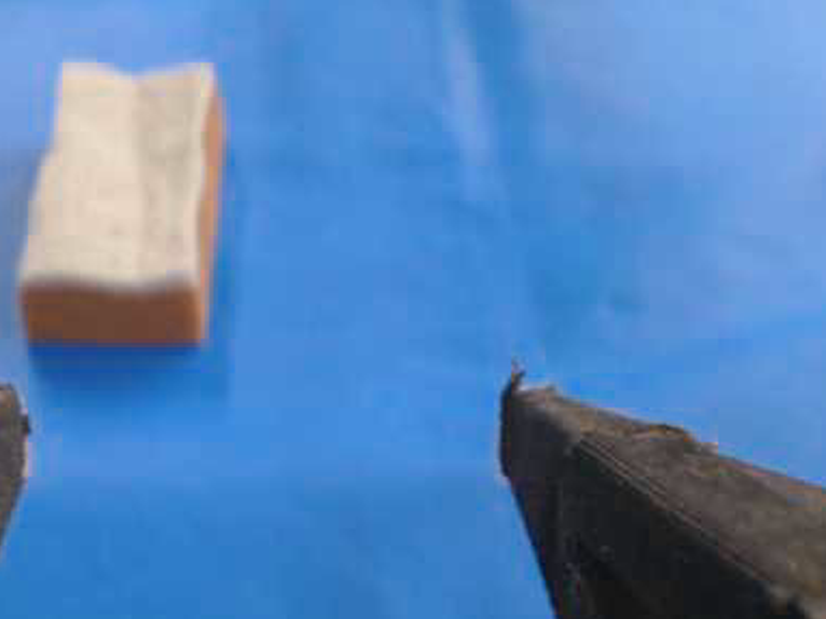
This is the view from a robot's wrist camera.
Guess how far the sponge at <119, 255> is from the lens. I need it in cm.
~42.1 centimetres
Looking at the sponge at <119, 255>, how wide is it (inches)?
~2.4 inches
